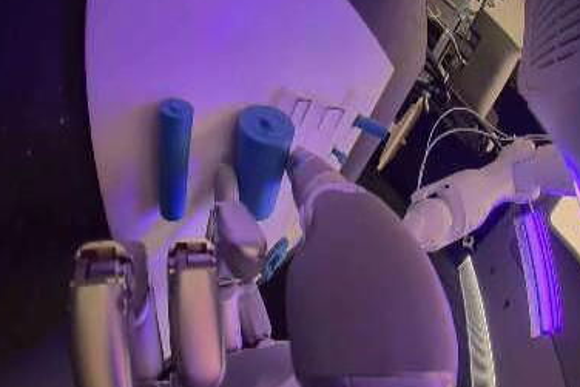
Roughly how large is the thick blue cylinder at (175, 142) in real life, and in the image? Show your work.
Physical size ≈ 4.9 cm
Endpoints: (175, 99), (175, 219)
Size in pixels = 219 - 99 = 120 px
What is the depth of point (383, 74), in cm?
25.4
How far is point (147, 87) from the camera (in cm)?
6.7
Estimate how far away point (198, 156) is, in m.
0.111
